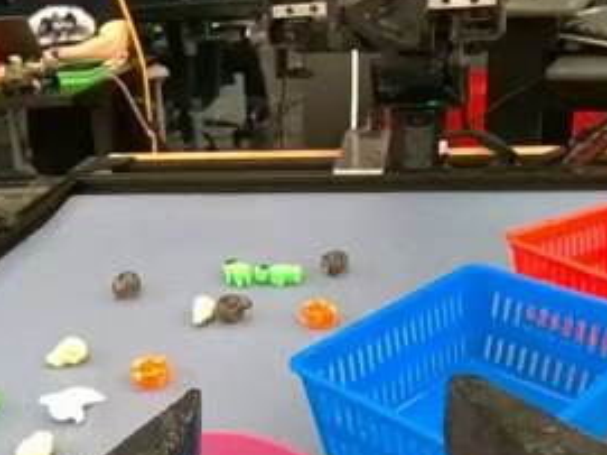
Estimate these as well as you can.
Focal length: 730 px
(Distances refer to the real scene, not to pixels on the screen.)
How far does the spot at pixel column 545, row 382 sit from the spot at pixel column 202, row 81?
293.6 centimeters
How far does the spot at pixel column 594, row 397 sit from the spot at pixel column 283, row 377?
17.8 centimeters
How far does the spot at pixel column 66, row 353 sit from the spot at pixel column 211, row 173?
37.8 centimeters
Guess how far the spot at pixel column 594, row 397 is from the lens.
30.4 centimeters
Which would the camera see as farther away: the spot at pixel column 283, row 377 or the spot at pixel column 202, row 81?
the spot at pixel column 202, row 81
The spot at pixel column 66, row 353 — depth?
44.0 centimeters
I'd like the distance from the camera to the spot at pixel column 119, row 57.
242.4 centimeters
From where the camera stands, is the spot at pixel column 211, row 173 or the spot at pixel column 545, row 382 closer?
the spot at pixel column 545, row 382
